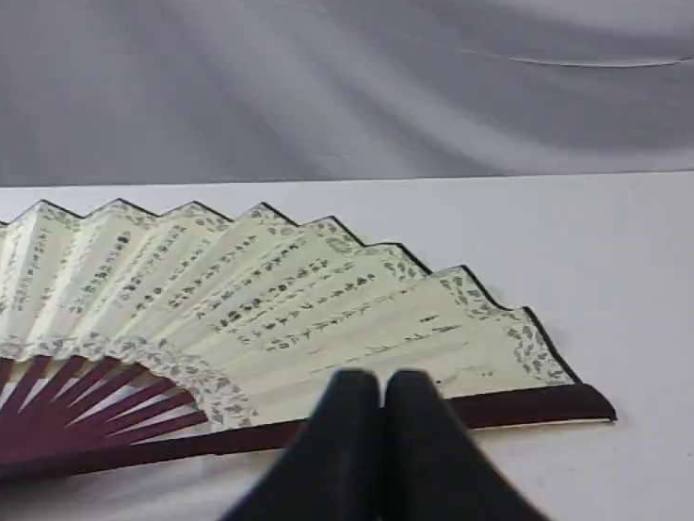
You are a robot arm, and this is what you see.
The point at [339, 281] sits 54.1 centimetres from the camera.
The point at [438, 255] sits 58.5 centimetres from the camera.
The point at [637, 394] sits 44.8 centimetres from the camera.
The point at [189, 491] sits 40.8 centimetres from the camera.
